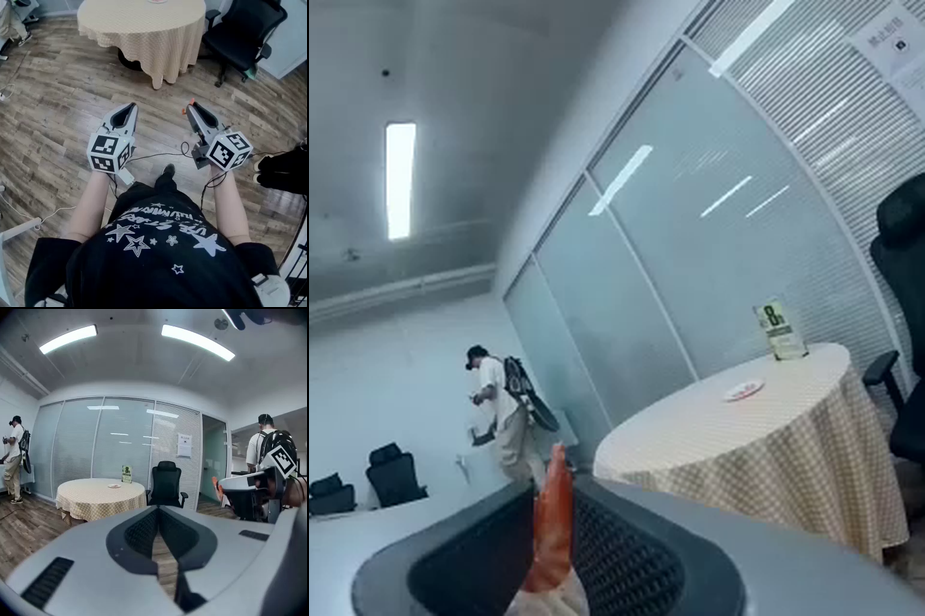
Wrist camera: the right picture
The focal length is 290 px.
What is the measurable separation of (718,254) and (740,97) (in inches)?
31.92

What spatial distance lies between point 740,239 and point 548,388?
2650mm

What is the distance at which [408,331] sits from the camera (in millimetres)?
2949

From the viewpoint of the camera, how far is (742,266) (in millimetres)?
1544

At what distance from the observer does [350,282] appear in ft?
8.566

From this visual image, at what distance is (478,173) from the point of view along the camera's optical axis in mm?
2841

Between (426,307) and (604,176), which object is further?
(426,307)

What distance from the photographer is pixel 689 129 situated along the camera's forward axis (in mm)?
1533

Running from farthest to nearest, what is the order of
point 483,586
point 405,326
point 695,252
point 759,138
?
point 405,326, point 695,252, point 759,138, point 483,586

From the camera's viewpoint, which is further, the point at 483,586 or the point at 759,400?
the point at 759,400

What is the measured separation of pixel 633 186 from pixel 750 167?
0.754 meters

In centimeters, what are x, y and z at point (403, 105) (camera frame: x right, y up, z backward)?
(-165.7, 174.9, -177.0)

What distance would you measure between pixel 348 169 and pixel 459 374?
2508mm

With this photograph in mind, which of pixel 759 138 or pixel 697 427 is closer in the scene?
pixel 697 427

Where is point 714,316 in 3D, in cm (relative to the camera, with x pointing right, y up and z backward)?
(57.0, -4.6, -171.9)

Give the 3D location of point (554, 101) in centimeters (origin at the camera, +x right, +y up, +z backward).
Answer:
(-44.4, 171.0, -213.5)

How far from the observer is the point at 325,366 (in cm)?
223.0

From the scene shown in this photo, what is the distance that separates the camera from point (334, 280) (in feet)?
8.013

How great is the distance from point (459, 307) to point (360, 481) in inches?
94.70

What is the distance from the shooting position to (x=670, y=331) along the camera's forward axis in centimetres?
195.6

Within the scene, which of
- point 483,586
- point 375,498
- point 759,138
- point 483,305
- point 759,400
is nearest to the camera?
point 483,586

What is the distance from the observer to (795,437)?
62.1cm

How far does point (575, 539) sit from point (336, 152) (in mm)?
3133
